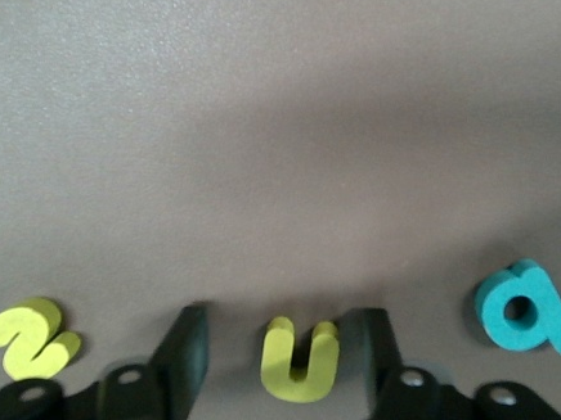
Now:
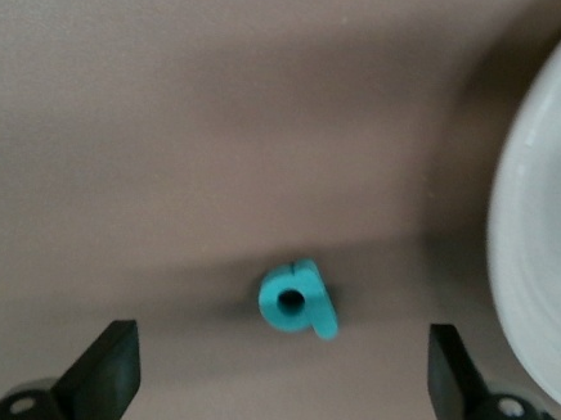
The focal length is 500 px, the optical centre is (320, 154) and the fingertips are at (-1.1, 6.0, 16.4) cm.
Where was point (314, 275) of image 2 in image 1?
[540, 273]
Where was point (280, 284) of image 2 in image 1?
[505, 291]
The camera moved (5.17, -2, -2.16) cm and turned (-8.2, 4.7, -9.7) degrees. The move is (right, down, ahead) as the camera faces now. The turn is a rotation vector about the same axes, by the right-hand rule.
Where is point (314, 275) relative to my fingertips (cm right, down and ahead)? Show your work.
Same point in image 1: (540, 273)
Lens distortion: small
Corrected for the turn = (540, 273) rotated by (8.2, -4.7, 9.7) degrees = (472, 227)
Parallax in x = 472 − 314 = 158 px
Pixels from centre = 472 − 320 = 152 px
Depth = (focal length × move right − pixels from centre × move ahead) / parallax = (500 × 5.17 − 152 × (-2.16)) / 158 = (2585 − (-328.32)) / 158 = 2913.32 / 158 = 18.4 cm
Right of the camera = (x − centre x) × depth / focal length = (314 − 320) × 18.4 / 500 = -0.2 cm
Down from the camera = (y − centre y) × depth / focal length = (275 − 154) × 18.4 / 500 = 4.5 cm
Offset = (right, down, depth) − fingertips = (-0.2, 4.5, 18.4) − (-1.1, 6.0, 16.4) = (0.9, -1.5, 2.0) cm
Between the fingers? no
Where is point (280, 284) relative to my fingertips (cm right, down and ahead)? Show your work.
Same point in image 1: (505, 291)
Lens distortion: small
Corrected for the turn = (505, 291) rotated by (8.2, -4.7, 9.7) degrees = (437, 238)
Parallax in x = 437 − 280 = 157 px
Pixels from centre = 437 − 320 = 117 px
Depth = (focal length × move right − pixels from centre × move ahead) / parallax = (500 × 5.17 − 117 × (-2.16)) / 157 = (2585 − (-252.72)) / 157 = 2837.72 / 157 = 18.1 cm
Right of the camera = (x − centre x) × depth / focal length = (280 − 320) × 18.1 / 500 = -1.4 cm
Down from the camera = (y − centre y) × depth / focal length = (284 − 154) × 18.1 / 500 = 4.7 cm
Offset = (right, down, depth) − fingertips = (-1.4, 4.7, 18.1) − (-1.1, 6.0, 16.4) = (-0.3, -1.3, 1.7) cm
Between the fingers? no
